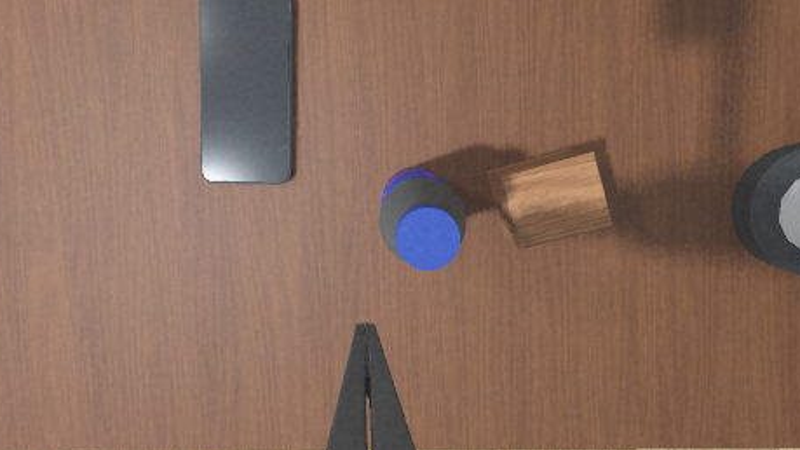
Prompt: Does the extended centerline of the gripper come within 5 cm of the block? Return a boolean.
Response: false

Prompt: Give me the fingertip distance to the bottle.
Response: 5.6 cm

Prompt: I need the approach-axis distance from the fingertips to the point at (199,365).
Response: 14.9 cm

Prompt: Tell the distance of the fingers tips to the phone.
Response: 21.4 cm

